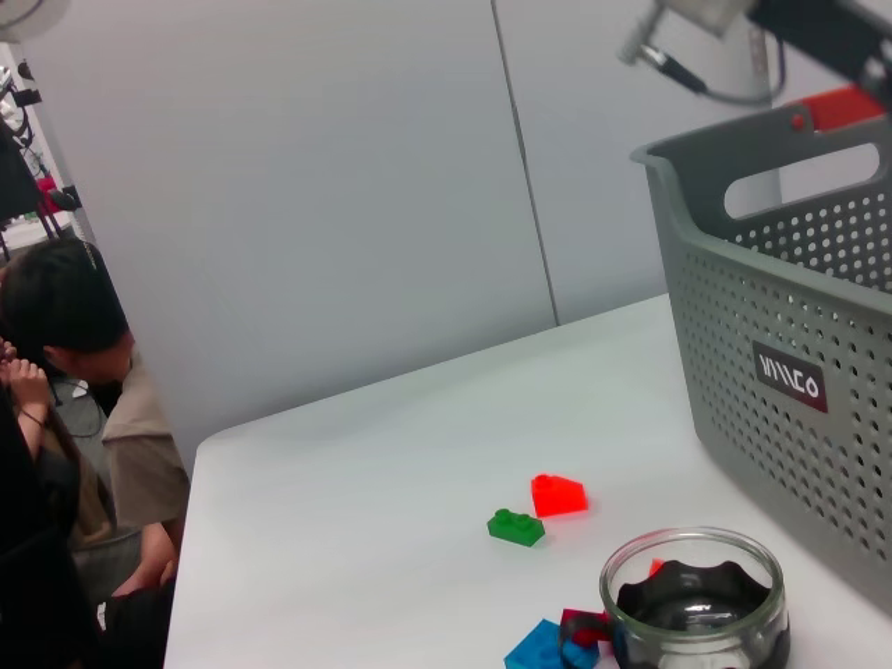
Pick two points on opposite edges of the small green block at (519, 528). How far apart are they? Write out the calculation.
Physical size ≈ 3.4 cm
Endpoints: (490, 520), (542, 534)
Size in the image = √((542 - 490)² + (534 - 520)²) = 54 px
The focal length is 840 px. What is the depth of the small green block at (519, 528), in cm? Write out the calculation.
Depth = focal length · physical size / size in the image = 840 · 3.4 / 54 = 52.9 cm
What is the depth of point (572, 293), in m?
0.874
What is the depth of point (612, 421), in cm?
62.3
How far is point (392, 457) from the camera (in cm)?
65.6
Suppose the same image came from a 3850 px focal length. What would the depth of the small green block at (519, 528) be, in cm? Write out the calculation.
Depth = focal length · physical size / size in the image = 3850 · 3.4 / 54 = 242.4 cm
